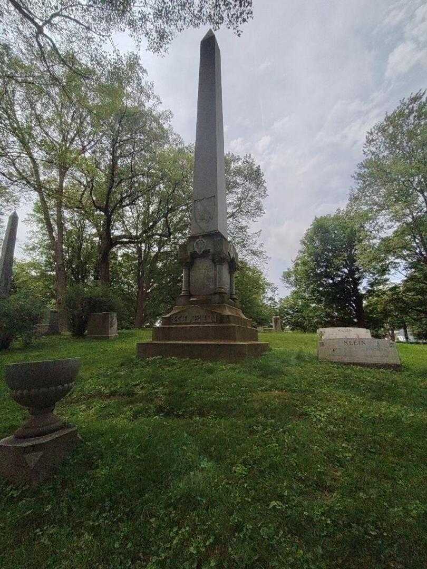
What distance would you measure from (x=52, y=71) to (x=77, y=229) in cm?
1530

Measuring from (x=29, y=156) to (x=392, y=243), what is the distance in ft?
58.9

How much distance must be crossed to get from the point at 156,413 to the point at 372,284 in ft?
71.9

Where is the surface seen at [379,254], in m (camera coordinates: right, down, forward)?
(9.24, -1.69, 13.44)

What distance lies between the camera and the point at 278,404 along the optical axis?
11.4 feet

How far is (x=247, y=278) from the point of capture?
21297mm

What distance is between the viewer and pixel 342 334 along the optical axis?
25.8 ft

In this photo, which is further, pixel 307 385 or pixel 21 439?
pixel 307 385

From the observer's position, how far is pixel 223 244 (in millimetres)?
7273

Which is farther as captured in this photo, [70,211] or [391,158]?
[70,211]

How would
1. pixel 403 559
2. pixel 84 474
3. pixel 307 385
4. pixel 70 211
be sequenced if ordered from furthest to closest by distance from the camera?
pixel 70 211 > pixel 307 385 > pixel 84 474 > pixel 403 559

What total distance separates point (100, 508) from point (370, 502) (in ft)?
7.12

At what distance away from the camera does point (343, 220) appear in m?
21.6

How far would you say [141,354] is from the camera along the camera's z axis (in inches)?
242

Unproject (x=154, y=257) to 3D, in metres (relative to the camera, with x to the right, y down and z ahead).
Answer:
(-5.00, -2.24, 20.31)

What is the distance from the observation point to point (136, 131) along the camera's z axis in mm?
14992

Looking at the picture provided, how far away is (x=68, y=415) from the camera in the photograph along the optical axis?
11.9ft

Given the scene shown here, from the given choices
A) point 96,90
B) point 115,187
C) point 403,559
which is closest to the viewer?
point 403,559

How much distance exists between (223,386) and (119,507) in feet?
7.48

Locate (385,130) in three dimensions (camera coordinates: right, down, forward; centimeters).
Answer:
(997, -890, 1397)

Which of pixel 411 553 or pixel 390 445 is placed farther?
pixel 390 445

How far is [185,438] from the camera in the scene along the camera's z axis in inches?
110

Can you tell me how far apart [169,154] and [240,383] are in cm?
1656
